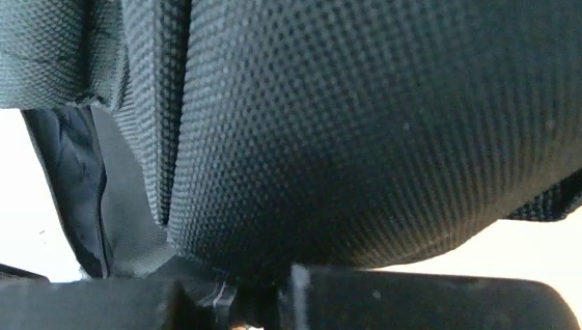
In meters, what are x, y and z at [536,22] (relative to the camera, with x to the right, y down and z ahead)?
(0.030, -0.017, 0.056)

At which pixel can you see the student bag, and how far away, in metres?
[400, 78], 0.060 metres

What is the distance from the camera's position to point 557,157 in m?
0.07

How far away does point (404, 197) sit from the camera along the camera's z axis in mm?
74

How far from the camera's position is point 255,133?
68 millimetres

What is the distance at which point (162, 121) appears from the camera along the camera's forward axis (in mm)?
73

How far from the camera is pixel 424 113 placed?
64 mm

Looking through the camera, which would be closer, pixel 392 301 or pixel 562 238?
pixel 392 301

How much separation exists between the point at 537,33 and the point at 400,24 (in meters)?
0.02

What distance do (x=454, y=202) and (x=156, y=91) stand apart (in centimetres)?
5.2

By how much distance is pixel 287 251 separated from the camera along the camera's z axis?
82 mm

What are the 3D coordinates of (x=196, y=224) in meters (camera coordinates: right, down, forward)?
(-0.018, 0.011, 0.083)

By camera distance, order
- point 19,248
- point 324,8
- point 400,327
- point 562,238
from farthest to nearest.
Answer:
point 19,248 → point 562,238 → point 324,8 → point 400,327

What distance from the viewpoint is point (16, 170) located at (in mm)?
691

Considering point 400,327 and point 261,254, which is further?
point 261,254

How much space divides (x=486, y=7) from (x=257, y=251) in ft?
0.18

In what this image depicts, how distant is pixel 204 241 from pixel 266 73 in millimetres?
38

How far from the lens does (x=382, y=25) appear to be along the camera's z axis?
0.184 feet
